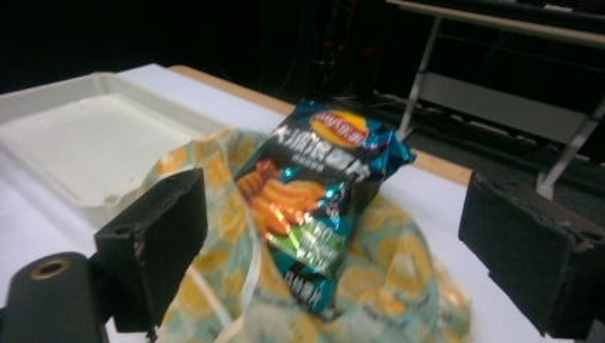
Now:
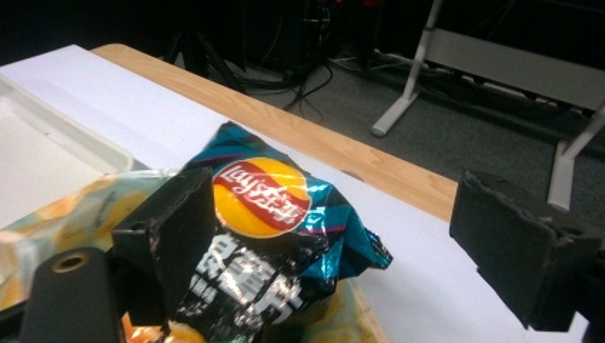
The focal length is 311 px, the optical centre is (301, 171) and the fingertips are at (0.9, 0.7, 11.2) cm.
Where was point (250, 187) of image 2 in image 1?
[333, 123]
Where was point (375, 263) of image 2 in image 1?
[407, 159]
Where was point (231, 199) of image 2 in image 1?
[323, 127]
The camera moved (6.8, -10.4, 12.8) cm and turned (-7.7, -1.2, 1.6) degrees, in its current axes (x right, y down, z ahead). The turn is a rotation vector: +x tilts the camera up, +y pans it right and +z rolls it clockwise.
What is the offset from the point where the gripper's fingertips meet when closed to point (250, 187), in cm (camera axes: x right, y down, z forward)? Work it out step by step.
In image 1: (333, 123)
Lens distortion: small
Corrected for the turn = (333, 123) rotated by (7.7, 1.2, -1.6) degrees = (339, 78)
Shift in y = 78 − 187 = -109 px
Pixels from centre = 78 − 171 = -93 px
Depth = (focal length × move down − pixels from centre × move ahead) ÷ shift = (311 × (-10.4) − (-93) × 12.8) ÷ (-109) = (-3234.4 − (-1190.4)) ÷ (-109) = -2044 ÷ (-109) = 18.8 cm
Right of the camera = (x − centre x) × depth ÷ focal length = (250 − 301) × 18.8 ÷ 311 = -3.1 cm
Down from the camera = (y − centre y) × depth ÷ focal length = (187 − 171) × 18.8 ÷ 311 = 1.0 cm
Offset = (right, down, depth) − fingertips = (-3.1, 1.0, 18.8) − (0.9, 0.7, 11.2) = (-4.0, 0.3, 7.6) cm
Is that point where the fingertips would close? no
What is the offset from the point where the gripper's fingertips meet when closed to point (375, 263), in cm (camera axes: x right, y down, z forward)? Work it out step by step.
In image 1: (407, 159)
Lens distortion: small
Corrected for the turn = (407, 159) rotated by (7.7, 1.2, -1.6) degrees = (415, 113)
Shift in y = 113 − 263 = -150 px
Pixels from centre = 113 − 171 = -58 px
Depth = (focal length × move down − pixels from centre × move ahead) ÷ shift = (311 × (-10.4) − (-58) × 12.8) ÷ (-150) = (-3234.4 − (-742.4)) ÷ (-150) = -2492 ÷ (-150) = 16.6 cm
Right of the camera = (x − centre x) × depth ÷ focal length = (375 − 301) × 16.6 ÷ 311 = 3.9 cm
Down from the camera = (y − centre y) × depth ÷ focal length = (263 − 171) × 16.6 ÷ 311 = 4.9 cm
Offset = (right, down, depth) − fingertips = (3.9, 4.9, 16.6) − (0.9, 0.7, 11.2) = (3.0, 4.2, 5.4) cm
Is that point where the fingertips would close? no
